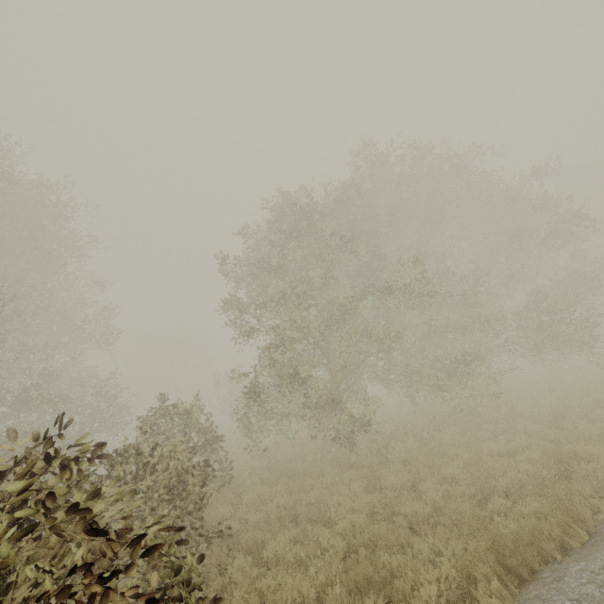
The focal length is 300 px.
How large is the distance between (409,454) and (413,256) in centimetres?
651

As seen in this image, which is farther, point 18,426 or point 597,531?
point 18,426

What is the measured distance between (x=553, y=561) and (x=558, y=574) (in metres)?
0.62

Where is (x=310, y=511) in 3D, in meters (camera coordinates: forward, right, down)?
(7.11, 0.21, 4.92)

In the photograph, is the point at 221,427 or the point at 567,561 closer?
the point at 567,561

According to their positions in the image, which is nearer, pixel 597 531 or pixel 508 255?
pixel 597 531

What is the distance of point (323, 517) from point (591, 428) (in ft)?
26.4

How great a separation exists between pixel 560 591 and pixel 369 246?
11.7m

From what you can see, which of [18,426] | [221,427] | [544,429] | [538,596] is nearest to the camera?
[538,596]

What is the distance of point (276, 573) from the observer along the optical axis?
216 inches

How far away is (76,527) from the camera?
234 cm

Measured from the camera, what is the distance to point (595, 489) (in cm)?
589

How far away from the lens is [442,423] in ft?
39.8

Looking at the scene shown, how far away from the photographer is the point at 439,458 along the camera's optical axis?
8898 millimetres

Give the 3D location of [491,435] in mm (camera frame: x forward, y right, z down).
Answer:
(10023, 6280, 4432)

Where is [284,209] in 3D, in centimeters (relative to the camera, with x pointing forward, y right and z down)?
(1289, -75, -393)

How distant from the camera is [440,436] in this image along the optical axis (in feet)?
34.6

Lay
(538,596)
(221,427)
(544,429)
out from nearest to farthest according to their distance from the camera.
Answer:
(538,596) → (544,429) → (221,427)

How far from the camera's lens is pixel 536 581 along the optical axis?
157 inches

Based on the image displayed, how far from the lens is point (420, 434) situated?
36.7 feet

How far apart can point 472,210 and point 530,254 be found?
12.9ft

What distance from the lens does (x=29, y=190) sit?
15.5m

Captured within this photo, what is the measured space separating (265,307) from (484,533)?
8.00m
